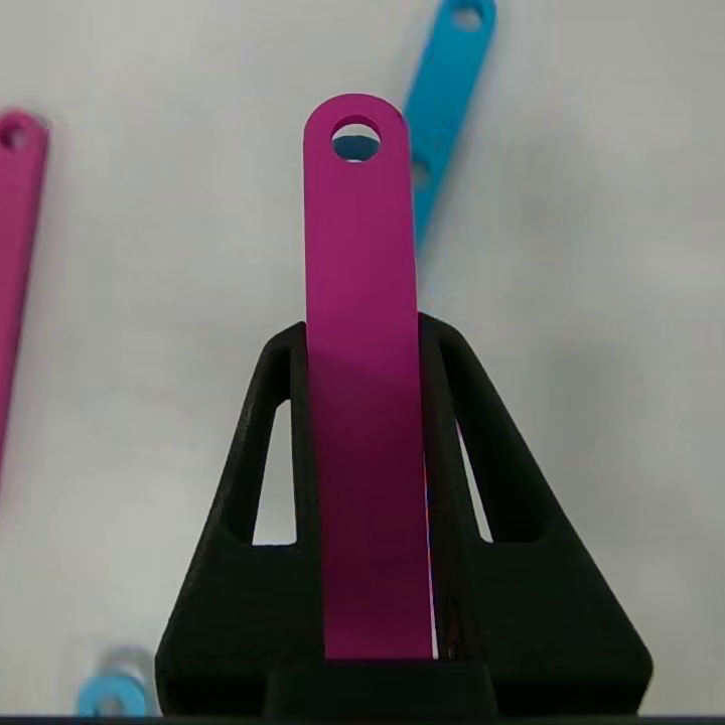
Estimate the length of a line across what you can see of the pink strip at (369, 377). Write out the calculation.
Real size ≈ 2.0 cm
Edge pixels: (308, 381), (420, 375)
Size in the image = √((420 - 308)² + (381 - 375)²) = 112 px
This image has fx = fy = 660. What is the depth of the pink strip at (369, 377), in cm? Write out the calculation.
Distance from the camera = focal length × real size / size in the image = 660 × 2.0 / 112 = 11.8 cm
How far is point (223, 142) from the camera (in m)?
0.205
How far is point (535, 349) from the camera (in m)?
0.190
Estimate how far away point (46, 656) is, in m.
0.193
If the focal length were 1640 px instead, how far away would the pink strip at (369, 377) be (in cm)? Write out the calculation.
Distance from the camera = focal length × real size / size in the image = 1640 × 2.0 / 112 = 29.3 cm
